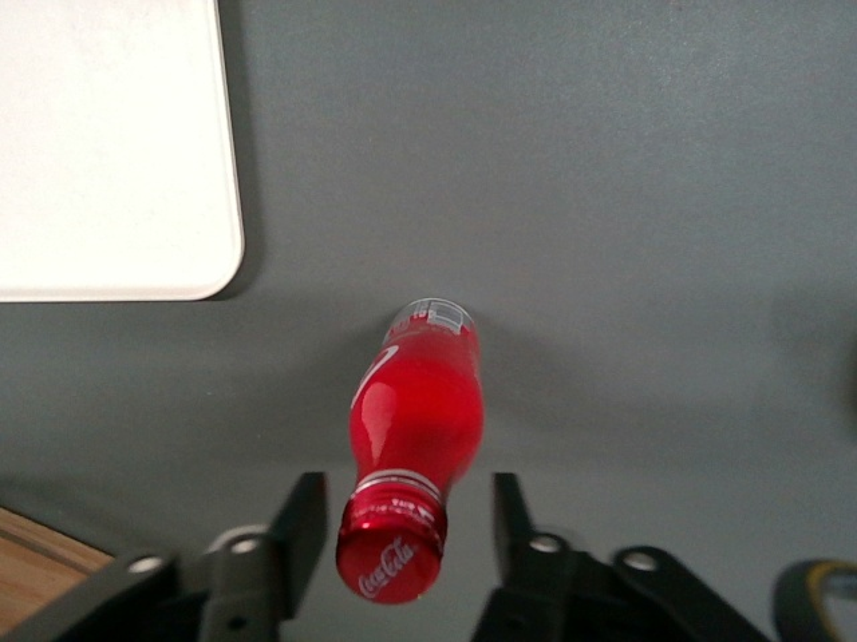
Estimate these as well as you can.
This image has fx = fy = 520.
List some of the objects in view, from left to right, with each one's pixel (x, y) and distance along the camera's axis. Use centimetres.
white tray: [118, 173], 27.1 cm
red Coca-Cola bottle: [417, 413], 16.2 cm

